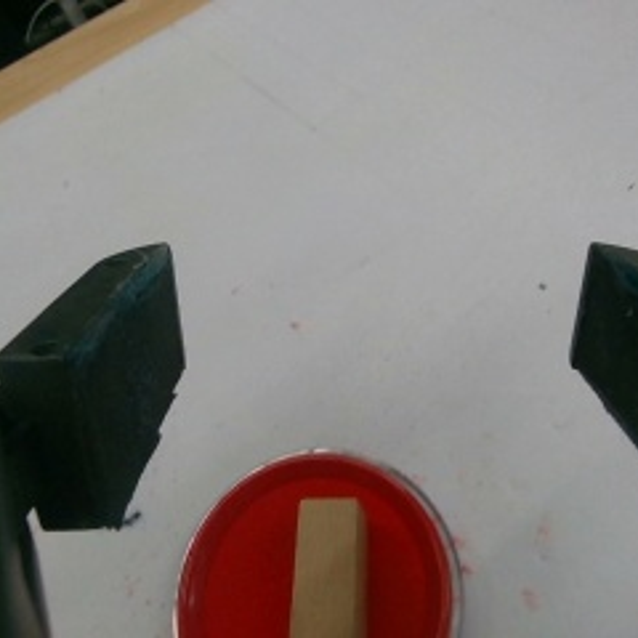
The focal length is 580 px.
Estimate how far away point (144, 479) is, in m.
0.194
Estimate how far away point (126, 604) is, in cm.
17.3
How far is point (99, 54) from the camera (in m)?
0.358
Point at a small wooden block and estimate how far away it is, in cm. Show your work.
Location: (330, 551)
Endpoints: (296, 568), (365, 568)
Span in the image = 365 − 296 = 69 px
True span ≈ 1.7 cm
Distance = focal length × true span ÷ span in the image = 580 × 1.7 ÷ 69 = 14.3 cm
